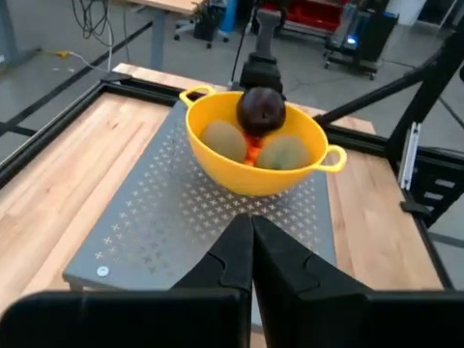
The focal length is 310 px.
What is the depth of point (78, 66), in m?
2.729
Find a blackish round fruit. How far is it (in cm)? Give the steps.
Position in the image: (261, 109)
Endpoints: (261, 87), (261, 138)
Size in pixels = 138 - 87 = 51 px
Physical size ≈ 5.8 cm
Depth = focal length × physical size / size in pixels = 310 × 5.8 / 51 = 35.3 cm
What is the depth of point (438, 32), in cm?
544.0
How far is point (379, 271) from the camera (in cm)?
49.9
